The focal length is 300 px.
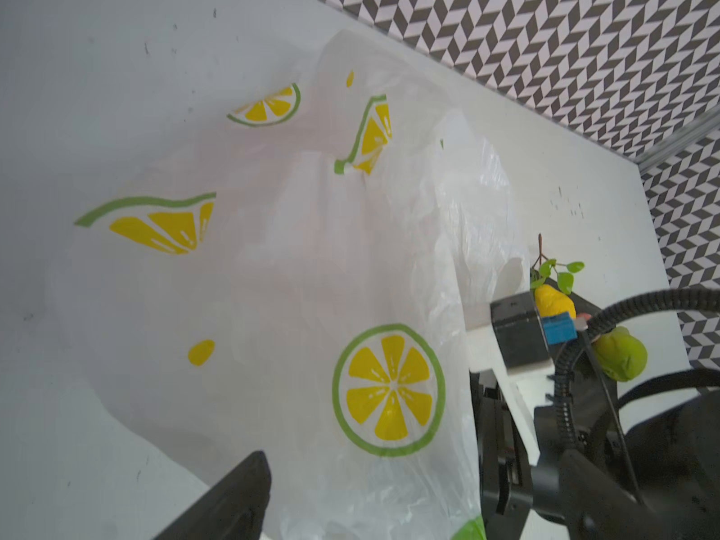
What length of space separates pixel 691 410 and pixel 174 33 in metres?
0.535

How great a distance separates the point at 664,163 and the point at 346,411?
93.9 cm

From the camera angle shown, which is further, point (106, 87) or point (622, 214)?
point (622, 214)

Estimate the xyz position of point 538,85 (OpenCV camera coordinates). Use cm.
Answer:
(34.3, -32.9, 55.8)

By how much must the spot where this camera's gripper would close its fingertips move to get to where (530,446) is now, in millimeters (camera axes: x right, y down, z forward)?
(90, 42, 74)

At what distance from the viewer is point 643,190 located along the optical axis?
0.659 metres

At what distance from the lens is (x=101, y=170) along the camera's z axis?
305mm

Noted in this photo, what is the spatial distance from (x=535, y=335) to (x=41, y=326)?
1.130 feet

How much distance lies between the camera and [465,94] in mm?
521

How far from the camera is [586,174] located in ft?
1.927

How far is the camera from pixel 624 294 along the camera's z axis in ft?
1.653

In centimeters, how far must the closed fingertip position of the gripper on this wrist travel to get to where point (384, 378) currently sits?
6.1

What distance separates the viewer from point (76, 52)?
1.094 ft

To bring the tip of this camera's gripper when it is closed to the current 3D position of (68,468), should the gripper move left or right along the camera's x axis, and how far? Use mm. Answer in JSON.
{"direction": "left", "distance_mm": 213}

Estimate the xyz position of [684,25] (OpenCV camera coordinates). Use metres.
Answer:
(0.525, -0.374, 0.448)

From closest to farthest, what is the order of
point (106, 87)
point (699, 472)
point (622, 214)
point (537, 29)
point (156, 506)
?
1. point (699, 472)
2. point (156, 506)
3. point (106, 87)
4. point (537, 29)
5. point (622, 214)

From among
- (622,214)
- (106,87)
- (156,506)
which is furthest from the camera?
(622,214)

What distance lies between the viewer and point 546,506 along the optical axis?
16.8 cm

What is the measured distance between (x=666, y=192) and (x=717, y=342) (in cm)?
33.4

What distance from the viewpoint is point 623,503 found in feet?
0.194

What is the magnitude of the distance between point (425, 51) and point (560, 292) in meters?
0.434

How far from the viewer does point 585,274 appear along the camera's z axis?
19.01 inches

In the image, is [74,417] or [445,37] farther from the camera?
[445,37]

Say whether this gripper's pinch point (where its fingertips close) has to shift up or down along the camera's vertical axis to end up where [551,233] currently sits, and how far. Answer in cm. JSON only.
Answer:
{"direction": "up", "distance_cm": 11.5}

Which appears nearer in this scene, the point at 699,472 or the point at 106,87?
the point at 699,472

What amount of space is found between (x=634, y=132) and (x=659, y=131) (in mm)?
53

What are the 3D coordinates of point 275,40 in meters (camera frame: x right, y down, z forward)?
(-0.102, -0.270, 0.421)
